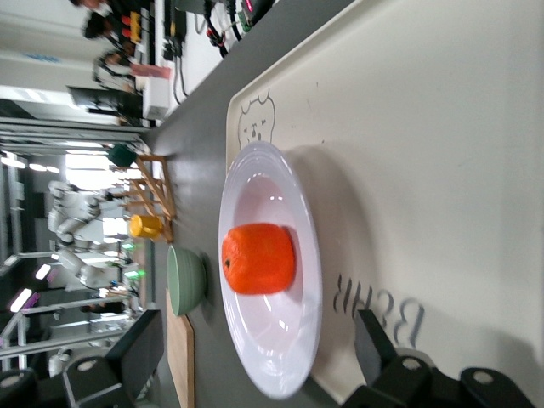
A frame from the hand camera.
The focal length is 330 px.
| the plate at (270, 326) range from camera | 0.311 m |
| the orange at (259, 259) distance to camera | 0.272 m |
| real distance point (376, 354) to the orange at (259, 259) | 0.165 m |
| point (521, 103) depth (from camera) | 0.130 m |
| point (524, 245) depth value | 0.129 m |
| depth reading for point (186, 123) | 0.776 m |
| point (376, 354) depth estimate | 0.115 m |
| point (422, 394) z-depth | 0.092 m |
